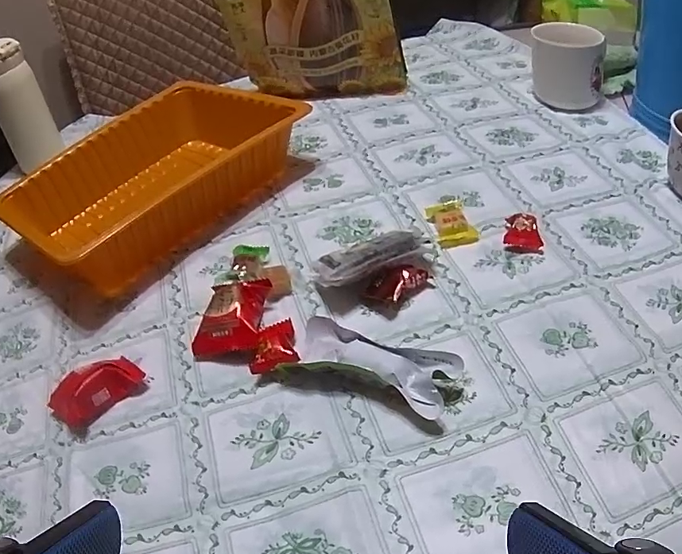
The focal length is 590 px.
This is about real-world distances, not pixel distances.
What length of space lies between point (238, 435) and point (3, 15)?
4.822 feet

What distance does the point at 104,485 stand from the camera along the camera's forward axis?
1.110ft

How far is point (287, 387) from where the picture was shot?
1.255 ft

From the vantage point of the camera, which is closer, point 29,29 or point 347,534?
point 347,534

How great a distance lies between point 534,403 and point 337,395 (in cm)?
12.4

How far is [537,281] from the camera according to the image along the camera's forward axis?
1.393 feet

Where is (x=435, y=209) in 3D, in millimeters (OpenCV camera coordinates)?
(79, -58, 494)

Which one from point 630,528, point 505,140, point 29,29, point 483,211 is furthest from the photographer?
point 29,29

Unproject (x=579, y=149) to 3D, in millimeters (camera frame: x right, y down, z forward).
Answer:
(237, -133, 556)

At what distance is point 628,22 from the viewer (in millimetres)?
716

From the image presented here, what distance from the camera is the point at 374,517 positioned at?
302mm

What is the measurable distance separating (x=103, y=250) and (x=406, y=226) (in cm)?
24.6

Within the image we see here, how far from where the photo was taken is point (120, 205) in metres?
0.598

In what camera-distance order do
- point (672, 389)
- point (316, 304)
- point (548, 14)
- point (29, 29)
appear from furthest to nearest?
point (29, 29) > point (548, 14) > point (316, 304) > point (672, 389)

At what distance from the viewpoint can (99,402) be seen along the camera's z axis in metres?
0.381

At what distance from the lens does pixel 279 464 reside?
33.8 centimetres

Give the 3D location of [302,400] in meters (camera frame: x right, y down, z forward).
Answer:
(-0.024, 0.079, 0.373)

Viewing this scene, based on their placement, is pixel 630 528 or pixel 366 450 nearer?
pixel 630 528

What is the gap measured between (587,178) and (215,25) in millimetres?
1045

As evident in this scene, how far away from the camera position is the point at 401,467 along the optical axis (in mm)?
325

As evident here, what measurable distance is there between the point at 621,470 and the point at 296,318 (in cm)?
24.6

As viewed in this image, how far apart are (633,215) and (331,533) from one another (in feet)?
1.198

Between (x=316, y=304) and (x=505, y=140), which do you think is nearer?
(x=316, y=304)
